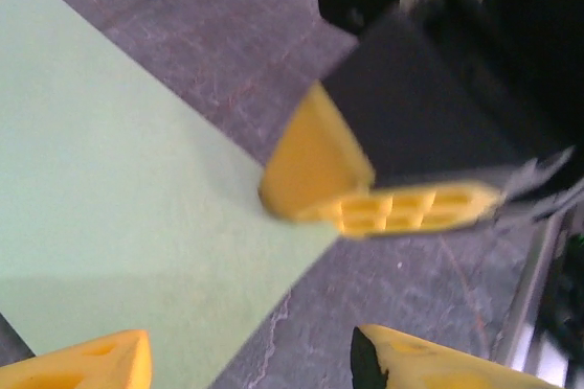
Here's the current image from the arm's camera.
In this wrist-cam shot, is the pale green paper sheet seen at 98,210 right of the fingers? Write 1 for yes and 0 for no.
0

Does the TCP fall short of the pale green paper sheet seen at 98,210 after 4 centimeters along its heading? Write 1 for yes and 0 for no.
1

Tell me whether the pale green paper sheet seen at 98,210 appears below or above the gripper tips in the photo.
above

